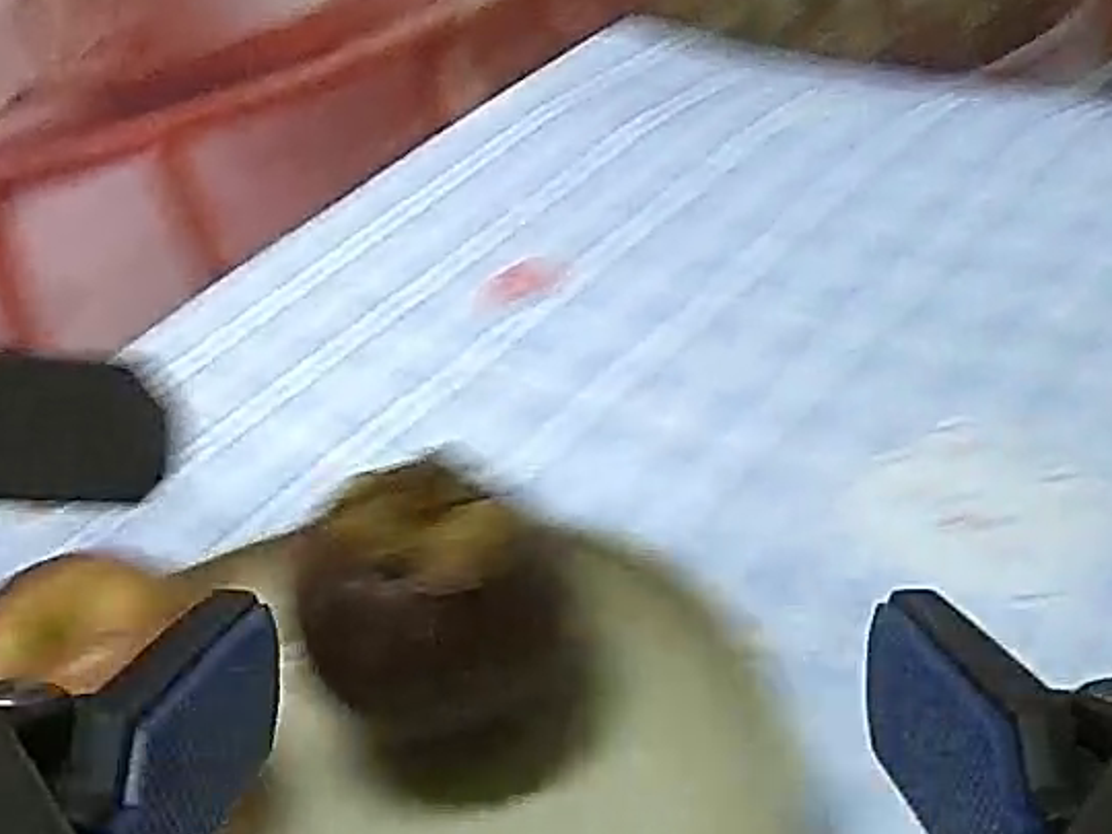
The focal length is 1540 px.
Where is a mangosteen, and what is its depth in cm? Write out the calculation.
Position in the image: (443, 635)
Edges: (334, 698), (557, 549)
Size in the image = sqrt((557 - 334)^2 + (698 - 549)^2) = 268 px
Actual size: about 5.2 cm
Depth = focal length * actual size / size in the image = 1540 * 5.2 / 268 = 29.9 cm
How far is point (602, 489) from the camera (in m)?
0.378
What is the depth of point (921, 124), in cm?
50.2
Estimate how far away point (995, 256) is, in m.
0.416
